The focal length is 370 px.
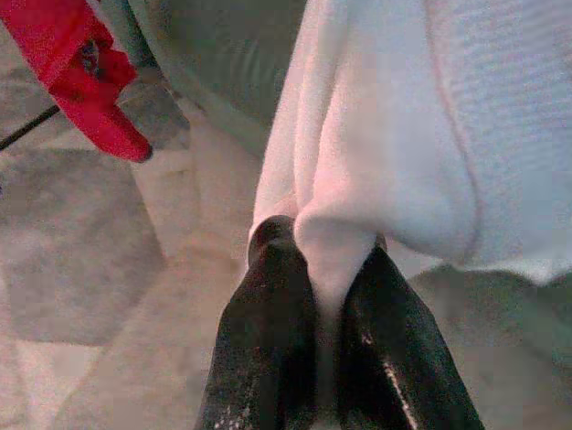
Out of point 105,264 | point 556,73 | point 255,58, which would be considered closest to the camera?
point 556,73

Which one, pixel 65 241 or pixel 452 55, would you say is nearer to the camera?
pixel 452 55

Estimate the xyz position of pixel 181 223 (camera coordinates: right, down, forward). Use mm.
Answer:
(-223, 18, 790)

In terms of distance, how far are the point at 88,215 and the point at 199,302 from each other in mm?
326

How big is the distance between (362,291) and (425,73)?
0.125ft

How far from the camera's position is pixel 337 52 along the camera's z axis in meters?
0.065

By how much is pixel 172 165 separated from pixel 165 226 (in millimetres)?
156

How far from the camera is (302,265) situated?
65 mm

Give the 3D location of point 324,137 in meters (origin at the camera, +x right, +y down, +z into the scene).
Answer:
(0.007, -0.014, 0.068)

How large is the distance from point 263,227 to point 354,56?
0.132 ft

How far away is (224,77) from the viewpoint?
491 millimetres

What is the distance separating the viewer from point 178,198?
0.817 m

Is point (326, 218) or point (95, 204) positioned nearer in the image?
point (326, 218)

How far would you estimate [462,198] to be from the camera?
0.202ft

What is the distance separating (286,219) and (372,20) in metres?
0.041

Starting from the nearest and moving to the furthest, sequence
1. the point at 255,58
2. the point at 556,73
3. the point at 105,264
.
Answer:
the point at 556,73
the point at 255,58
the point at 105,264

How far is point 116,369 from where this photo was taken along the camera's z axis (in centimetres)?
66.7

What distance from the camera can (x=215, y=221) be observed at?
2.597 feet

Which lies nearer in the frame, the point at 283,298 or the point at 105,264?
the point at 283,298

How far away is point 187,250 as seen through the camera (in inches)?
30.16

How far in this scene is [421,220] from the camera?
0.062 metres

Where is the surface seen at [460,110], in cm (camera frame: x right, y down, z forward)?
(2.9, -1.7, 6.1)

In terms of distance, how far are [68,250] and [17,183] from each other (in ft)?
0.760
